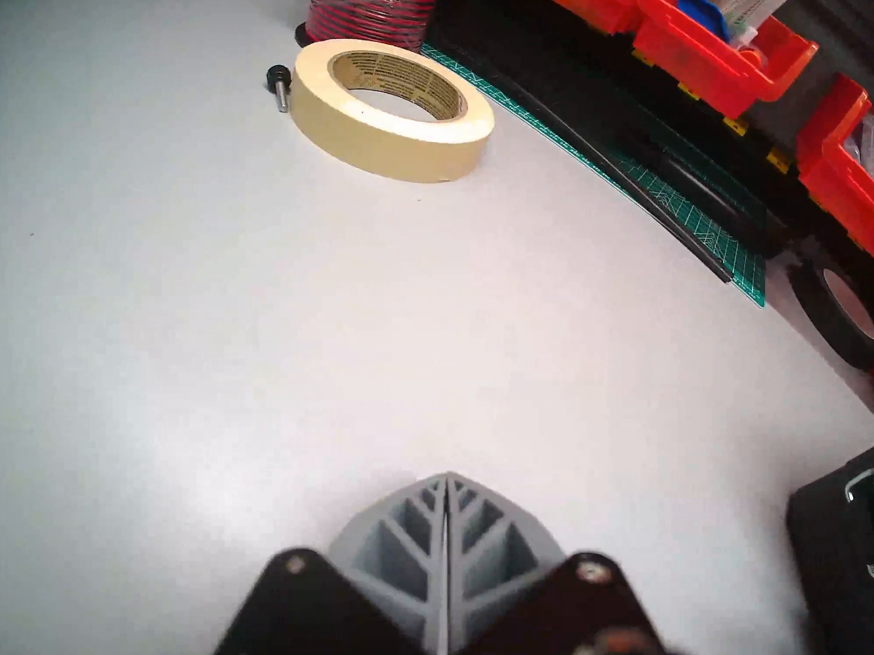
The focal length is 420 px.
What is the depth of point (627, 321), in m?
0.22
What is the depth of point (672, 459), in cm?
17.7
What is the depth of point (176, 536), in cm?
10.3
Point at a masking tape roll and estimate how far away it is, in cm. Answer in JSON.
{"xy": [387, 144], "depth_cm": 19.8}
